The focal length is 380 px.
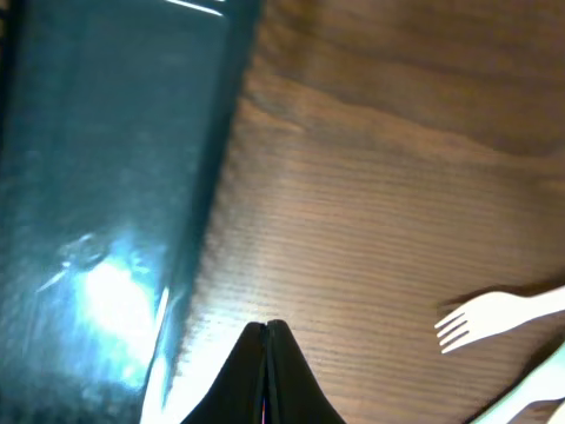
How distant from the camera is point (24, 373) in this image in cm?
21.0

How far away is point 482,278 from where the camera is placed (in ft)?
0.751

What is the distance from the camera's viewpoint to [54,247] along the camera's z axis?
202 millimetres

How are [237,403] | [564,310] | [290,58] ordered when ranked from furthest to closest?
[564,310] → [290,58] → [237,403]

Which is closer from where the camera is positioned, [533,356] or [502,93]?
[502,93]

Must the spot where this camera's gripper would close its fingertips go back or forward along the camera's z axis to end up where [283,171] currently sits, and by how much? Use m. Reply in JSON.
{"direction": "forward", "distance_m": 0.114}

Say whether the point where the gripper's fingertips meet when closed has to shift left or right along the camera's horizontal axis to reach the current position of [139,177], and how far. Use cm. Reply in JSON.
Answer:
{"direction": "left", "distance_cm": 7.2}

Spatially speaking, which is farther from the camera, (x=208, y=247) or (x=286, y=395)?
(x=208, y=247)

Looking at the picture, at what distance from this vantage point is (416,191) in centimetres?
21.7

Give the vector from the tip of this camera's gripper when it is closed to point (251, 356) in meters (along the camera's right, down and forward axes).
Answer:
(-0.001, -0.005, -0.018)

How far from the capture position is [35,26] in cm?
18.5

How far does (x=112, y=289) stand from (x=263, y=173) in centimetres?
10.6

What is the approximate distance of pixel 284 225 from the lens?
8.39 inches

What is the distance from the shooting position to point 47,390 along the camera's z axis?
21.3 cm

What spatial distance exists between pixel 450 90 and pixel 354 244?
0.324ft

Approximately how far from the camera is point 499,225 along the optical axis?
225 mm

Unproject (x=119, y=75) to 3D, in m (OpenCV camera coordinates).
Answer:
(-0.085, -0.070, 0.193)

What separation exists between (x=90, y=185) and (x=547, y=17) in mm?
262

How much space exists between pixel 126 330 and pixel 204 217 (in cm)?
7.9

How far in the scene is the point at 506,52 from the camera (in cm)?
21.1

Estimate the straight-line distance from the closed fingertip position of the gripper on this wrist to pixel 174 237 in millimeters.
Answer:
127

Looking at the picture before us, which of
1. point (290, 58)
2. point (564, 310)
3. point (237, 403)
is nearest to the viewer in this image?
point (237, 403)

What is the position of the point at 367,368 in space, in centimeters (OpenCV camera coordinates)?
(5.1, 9.3, 23.0)

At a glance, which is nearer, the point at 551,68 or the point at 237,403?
the point at 237,403

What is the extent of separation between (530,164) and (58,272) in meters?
0.271

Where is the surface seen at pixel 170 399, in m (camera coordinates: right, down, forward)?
(-0.066, 0.110, 0.221)

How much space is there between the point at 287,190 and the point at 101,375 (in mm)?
151
